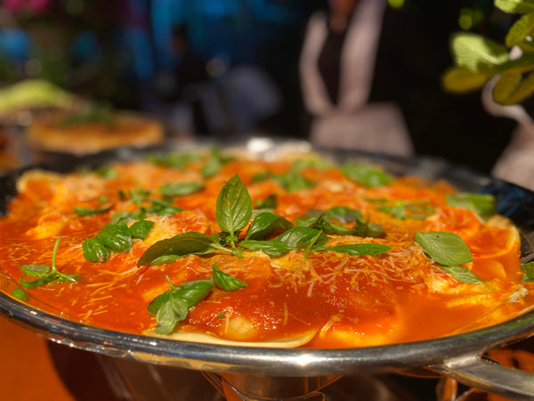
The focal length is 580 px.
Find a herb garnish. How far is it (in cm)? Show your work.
Pixel: (262, 232)
Edge pixels: (141, 257), (379, 226)
Apparent size = sqrt((379 - 141)^2 + (257 - 226)^2) = 240 px
Real size ≈ 15.3 cm
Depth = focal length * real size / apparent size = 580 * 15.3 / 240 = 37.0 cm
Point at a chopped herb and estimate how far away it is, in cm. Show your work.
Pixel: (46, 272)
Edge pixels: (20, 280), (77, 274)
Apparent size = sqrt((77 - 20)^2 + (280 - 274)^2) = 57 px
Real size ≈ 3.5 cm
Depth = focal length * real size / apparent size = 580 * 3.5 / 57 = 35.6 cm
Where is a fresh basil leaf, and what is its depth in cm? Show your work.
Pixel: (179, 247)
Edge pixels: (137, 261), (214, 239)
Apparent size = sqrt((214 - 137)^2 + (261 - 239)^2) = 80 px
Real size ≈ 4.9 cm
Depth = focal length * real size / apparent size = 580 * 4.9 / 80 = 35.5 cm
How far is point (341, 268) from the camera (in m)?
0.35
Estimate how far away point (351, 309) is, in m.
0.33
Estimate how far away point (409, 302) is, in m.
0.35
